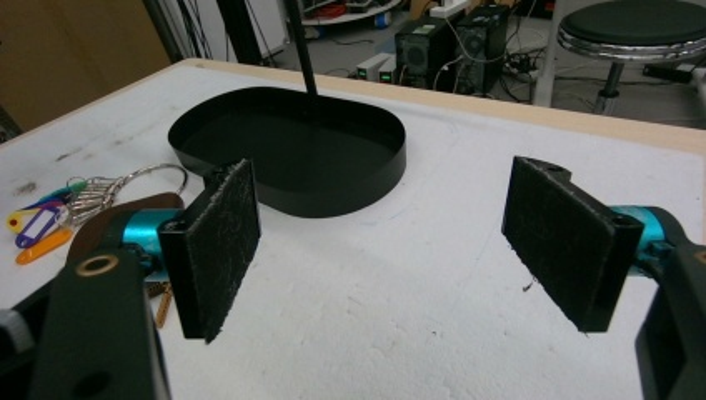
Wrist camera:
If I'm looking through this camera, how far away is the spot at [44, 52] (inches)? It's 59 inches away.
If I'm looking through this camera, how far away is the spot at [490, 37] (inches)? It's 62 inches away.
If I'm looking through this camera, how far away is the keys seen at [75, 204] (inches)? It's 15 inches away.
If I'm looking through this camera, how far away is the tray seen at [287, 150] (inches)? It's 16 inches away.
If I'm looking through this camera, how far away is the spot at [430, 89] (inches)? It's 64 inches away.
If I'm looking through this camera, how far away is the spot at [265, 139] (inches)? It's 17 inches away.
